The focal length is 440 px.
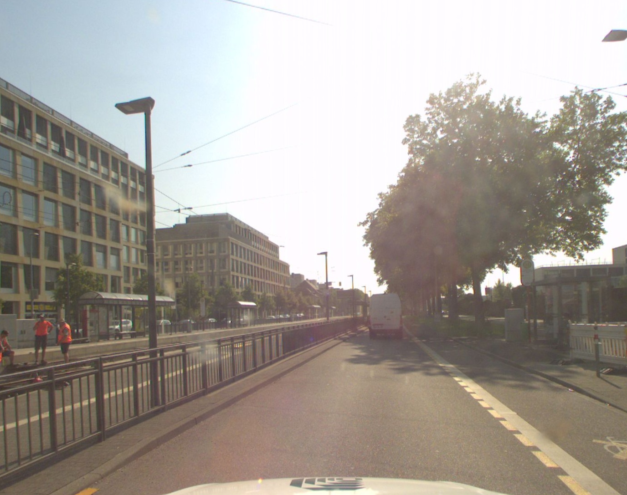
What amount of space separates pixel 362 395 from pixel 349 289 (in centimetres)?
3305

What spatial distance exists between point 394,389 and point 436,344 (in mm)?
12625

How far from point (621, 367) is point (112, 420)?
10247 mm

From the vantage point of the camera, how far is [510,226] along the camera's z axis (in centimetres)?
3352

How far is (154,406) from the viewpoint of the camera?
6077 millimetres

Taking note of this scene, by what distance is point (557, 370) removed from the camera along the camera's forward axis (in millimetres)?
10093

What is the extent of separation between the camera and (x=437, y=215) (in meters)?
27.7

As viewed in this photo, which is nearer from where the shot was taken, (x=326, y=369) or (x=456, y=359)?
(x=326, y=369)

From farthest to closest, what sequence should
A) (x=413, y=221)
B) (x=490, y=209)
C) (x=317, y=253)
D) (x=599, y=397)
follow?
1. (x=413, y=221)
2. (x=490, y=209)
3. (x=317, y=253)
4. (x=599, y=397)

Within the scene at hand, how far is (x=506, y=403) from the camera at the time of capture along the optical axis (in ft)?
23.1

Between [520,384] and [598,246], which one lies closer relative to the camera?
[520,384]

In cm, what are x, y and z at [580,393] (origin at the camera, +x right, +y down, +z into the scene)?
(504, 271, 794)

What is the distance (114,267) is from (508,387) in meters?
59.6

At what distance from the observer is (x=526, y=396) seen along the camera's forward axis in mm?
7660

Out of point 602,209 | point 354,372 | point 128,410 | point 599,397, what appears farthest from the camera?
point 602,209

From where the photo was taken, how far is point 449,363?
42.2 ft

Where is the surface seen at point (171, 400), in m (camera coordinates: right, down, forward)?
(-2.12, 2.27, 6.40)

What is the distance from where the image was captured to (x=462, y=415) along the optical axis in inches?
241

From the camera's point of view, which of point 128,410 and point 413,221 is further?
point 413,221

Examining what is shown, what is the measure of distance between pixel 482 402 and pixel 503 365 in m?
5.71

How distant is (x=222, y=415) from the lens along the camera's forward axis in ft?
20.9

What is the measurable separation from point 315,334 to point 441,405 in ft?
38.3

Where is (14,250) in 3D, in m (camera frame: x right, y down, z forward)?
(-29.21, 0.47, 44.17)
